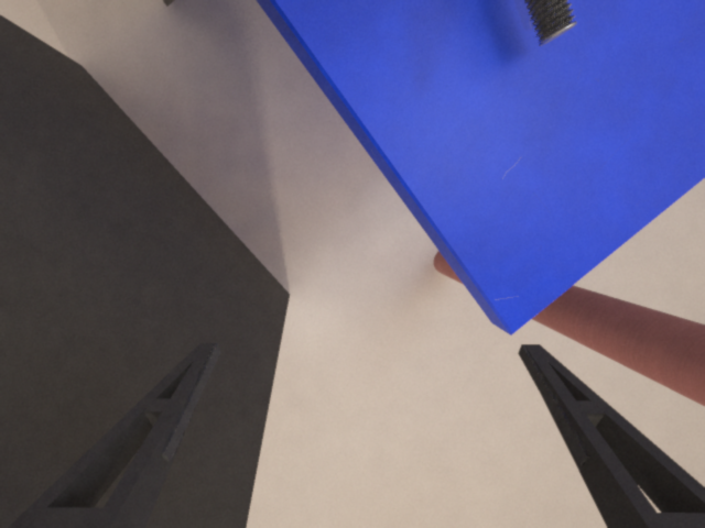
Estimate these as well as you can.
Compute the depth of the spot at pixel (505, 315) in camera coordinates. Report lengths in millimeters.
approx. 237 millimeters
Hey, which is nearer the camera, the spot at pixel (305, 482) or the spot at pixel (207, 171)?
the spot at pixel (207, 171)
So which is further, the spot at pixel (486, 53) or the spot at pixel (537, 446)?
the spot at pixel (537, 446)
